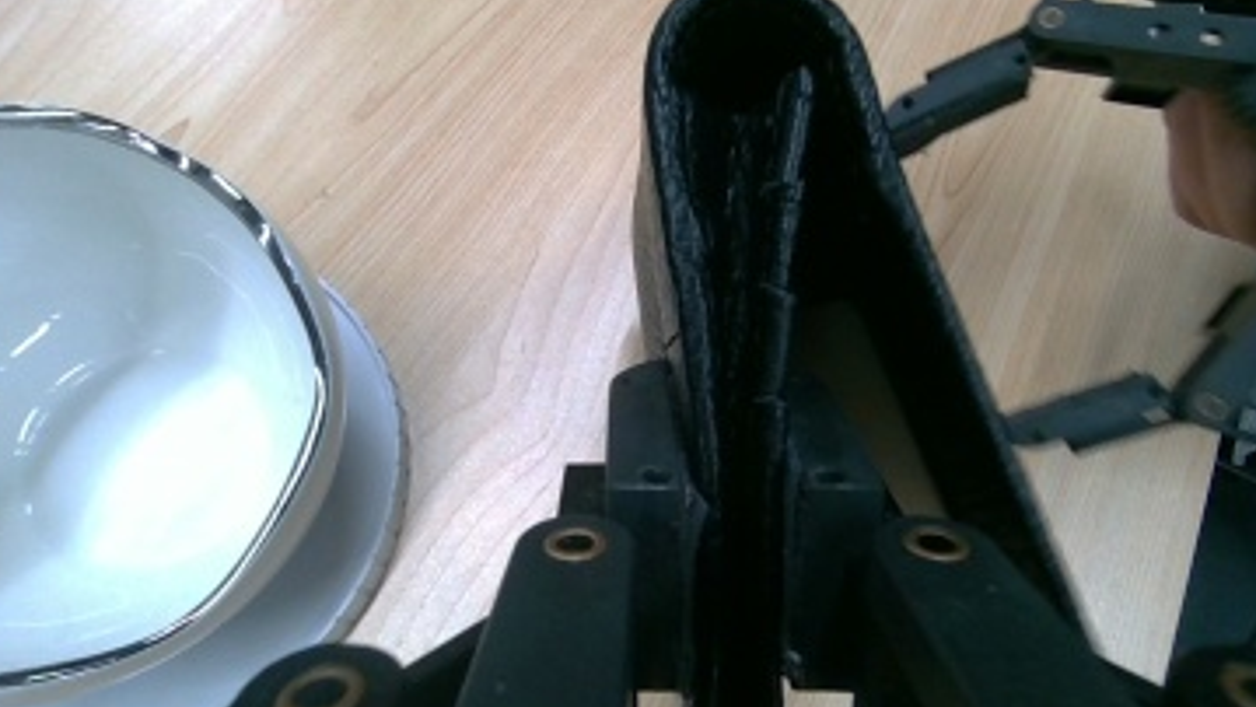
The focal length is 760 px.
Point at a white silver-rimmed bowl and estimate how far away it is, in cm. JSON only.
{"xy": [120, 393], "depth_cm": 23.3}
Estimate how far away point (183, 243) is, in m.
0.21
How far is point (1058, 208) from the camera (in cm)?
32.2
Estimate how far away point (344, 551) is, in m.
0.23
